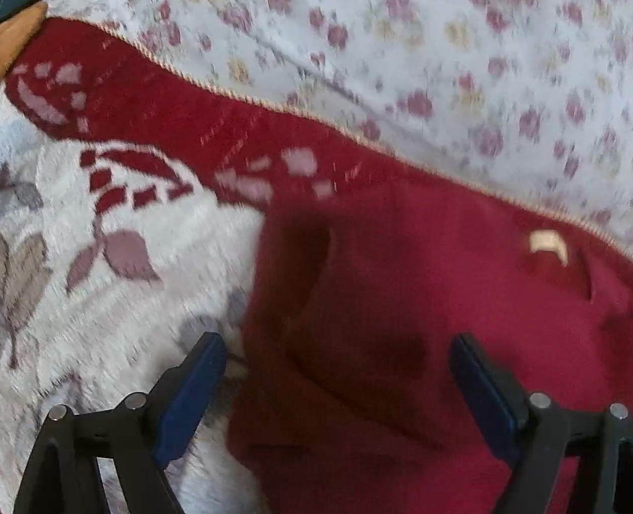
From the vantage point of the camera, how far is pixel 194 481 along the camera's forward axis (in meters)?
0.10

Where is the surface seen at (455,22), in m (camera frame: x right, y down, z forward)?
(0.118, -0.207, 0.193)

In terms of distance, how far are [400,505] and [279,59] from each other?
32.6cm

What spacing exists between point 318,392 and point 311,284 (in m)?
0.05

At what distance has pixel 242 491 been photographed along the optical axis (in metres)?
0.10

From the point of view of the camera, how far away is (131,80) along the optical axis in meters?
0.22

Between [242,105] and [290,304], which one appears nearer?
[290,304]

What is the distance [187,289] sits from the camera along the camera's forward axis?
14.8 centimetres

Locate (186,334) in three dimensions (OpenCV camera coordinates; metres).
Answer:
(-0.061, 0.036, 0.133)

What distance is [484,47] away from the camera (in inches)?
7.73

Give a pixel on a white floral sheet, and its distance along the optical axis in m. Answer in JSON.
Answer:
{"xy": [443, 39], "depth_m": 0.203}

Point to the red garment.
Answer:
[393, 341]

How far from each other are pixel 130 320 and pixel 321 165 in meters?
0.17

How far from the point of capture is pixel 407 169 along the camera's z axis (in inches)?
10.16

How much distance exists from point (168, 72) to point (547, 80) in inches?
14.59

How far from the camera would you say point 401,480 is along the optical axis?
99mm

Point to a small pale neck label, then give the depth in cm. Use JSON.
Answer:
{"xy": [549, 243], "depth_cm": 21.2}

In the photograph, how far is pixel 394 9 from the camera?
20.0 cm

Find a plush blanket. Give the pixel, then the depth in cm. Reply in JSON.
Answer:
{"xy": [91, 240], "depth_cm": 17.7}

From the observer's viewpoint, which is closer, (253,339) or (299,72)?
(253,339)
